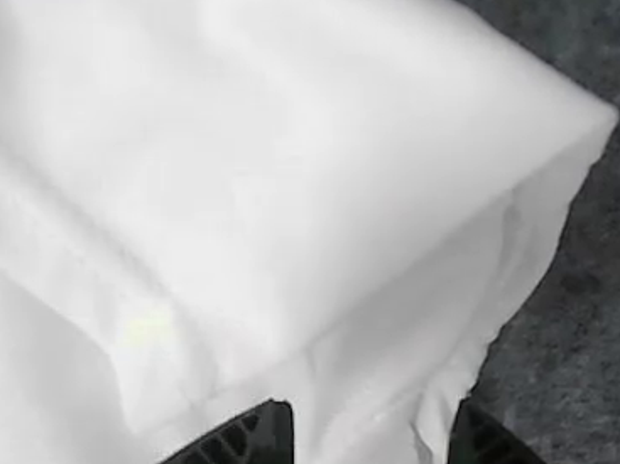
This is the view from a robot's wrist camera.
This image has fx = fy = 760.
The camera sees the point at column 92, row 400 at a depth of 0.164 m.
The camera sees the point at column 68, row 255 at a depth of 0.152 m.
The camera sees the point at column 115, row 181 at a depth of 0.146 m.
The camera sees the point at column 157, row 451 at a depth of 0.168 m.
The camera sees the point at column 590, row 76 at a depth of 0.133 m.
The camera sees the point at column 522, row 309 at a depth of 0.150 m.
